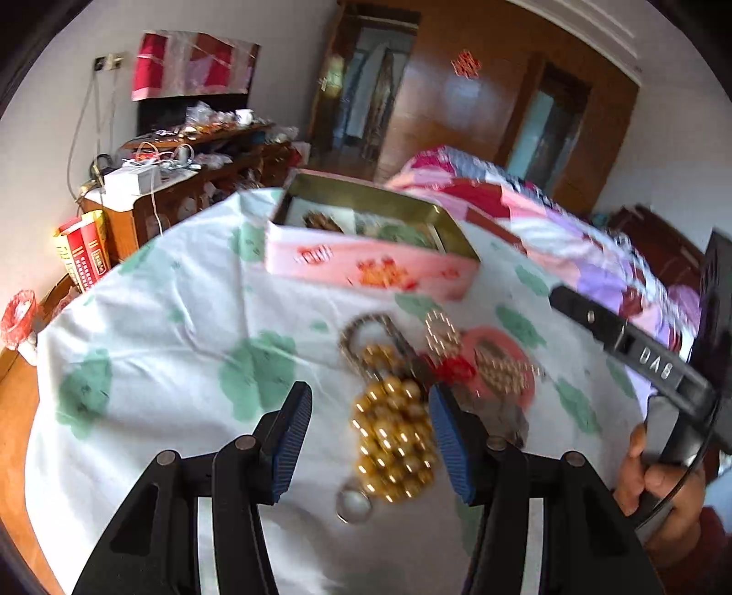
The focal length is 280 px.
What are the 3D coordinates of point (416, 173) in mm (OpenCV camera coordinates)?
(188, -566, 1006)

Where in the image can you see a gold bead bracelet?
(395, 443)

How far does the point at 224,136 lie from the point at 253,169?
0.468 metres

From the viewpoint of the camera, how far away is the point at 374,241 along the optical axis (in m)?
0.218

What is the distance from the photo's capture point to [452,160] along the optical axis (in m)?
1.221

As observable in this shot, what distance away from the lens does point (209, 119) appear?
36.43 inches

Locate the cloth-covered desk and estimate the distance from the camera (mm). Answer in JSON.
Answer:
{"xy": [174, 321], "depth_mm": 158}

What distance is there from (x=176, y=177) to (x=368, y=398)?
3.797 ft

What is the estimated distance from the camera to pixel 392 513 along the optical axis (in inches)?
4.57

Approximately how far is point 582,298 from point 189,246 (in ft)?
1.032

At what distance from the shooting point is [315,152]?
2.905 m

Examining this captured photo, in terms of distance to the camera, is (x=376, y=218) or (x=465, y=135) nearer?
(x=376, y=218)

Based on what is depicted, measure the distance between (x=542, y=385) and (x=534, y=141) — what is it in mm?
3935

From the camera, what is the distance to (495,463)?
66 millimetres

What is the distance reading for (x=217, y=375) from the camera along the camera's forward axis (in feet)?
0.475

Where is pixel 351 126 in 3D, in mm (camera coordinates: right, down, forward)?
(-258, -2747, 3404)

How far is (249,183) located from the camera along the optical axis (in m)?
1.466

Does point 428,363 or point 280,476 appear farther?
point 428,363

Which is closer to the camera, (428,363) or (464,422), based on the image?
(464,422)
